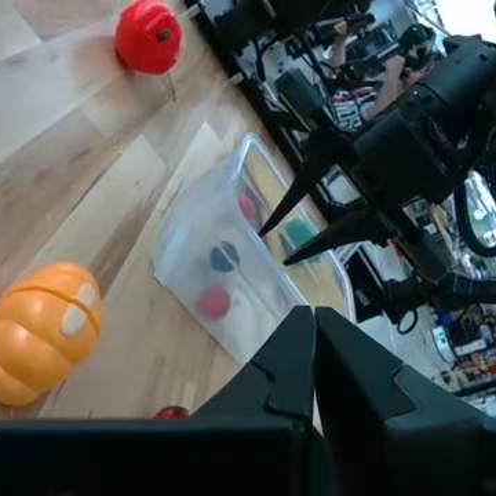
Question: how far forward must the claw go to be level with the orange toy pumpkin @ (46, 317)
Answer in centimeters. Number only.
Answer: 6.9

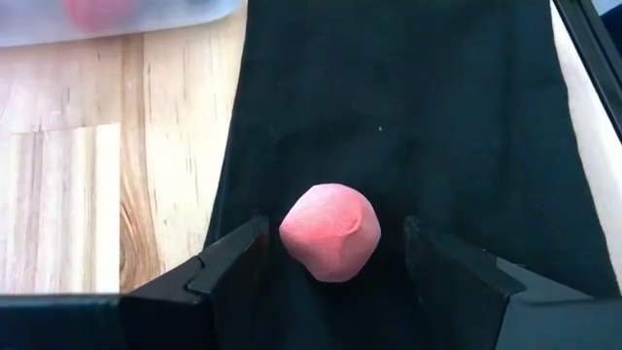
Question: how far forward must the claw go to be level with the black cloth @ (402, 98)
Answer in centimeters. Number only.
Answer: 4.6

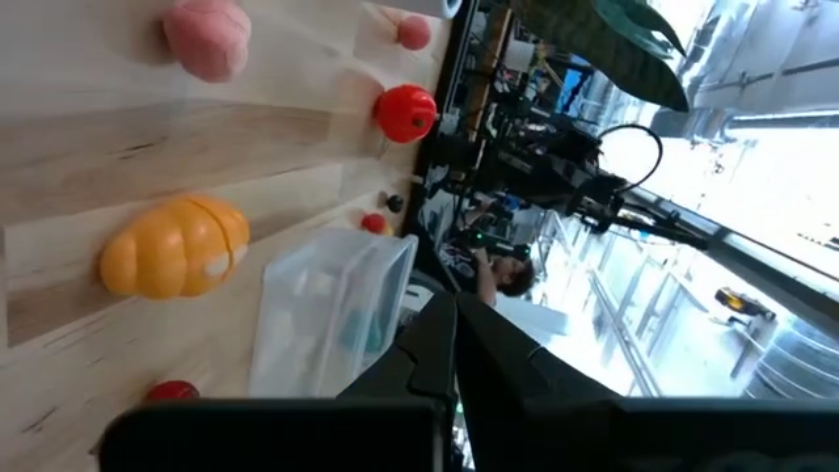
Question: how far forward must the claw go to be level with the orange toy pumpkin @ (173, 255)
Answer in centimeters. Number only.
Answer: 6.2

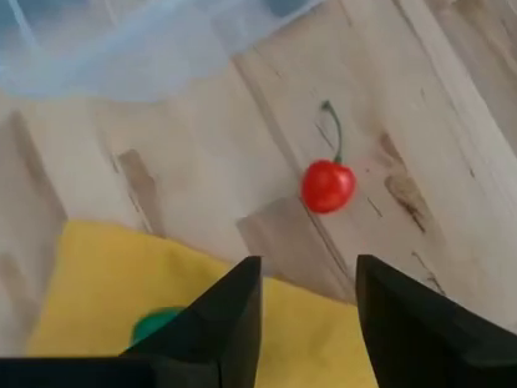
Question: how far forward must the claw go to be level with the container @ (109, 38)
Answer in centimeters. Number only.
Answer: 4.8

